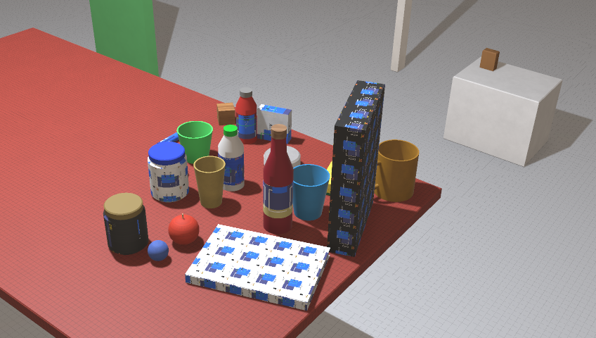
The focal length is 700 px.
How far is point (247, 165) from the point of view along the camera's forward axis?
1.653 m

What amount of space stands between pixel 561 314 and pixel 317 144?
1225 mm

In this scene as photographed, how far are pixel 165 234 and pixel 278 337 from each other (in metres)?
0.362

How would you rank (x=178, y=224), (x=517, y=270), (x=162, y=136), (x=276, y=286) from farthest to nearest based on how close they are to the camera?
(x=517, y=270) > (x=162, y=136) > (x=178, y=224) > (x=276, y=286)

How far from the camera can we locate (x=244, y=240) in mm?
1385

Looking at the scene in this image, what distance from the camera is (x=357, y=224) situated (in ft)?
4.392

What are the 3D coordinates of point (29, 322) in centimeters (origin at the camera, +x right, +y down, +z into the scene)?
(-88.6, 50.4, 232.2)

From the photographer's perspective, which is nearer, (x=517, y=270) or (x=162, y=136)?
(x=162, y=136)

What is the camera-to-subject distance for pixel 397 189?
60.08 inches

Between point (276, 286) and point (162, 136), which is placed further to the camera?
point (162, 136)

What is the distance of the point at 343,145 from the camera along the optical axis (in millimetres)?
1257

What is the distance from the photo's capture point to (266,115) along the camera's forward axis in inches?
67.64

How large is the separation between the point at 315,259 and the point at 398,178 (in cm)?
29.1

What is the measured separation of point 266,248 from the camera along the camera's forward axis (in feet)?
4.482

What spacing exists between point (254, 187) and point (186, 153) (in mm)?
189

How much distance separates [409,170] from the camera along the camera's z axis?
59.32 inches

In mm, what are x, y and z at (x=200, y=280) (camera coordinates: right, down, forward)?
(-179, 204, 1293)

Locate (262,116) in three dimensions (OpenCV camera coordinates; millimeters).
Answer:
(-87, -128, 1723)

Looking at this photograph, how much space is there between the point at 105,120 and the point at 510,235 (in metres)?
1.694

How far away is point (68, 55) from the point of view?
7.065 feet

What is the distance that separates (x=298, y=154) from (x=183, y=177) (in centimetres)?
28.4

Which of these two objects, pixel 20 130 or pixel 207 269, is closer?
pixel 207 269

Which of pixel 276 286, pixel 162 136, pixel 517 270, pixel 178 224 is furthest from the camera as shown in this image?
pixel 517 270
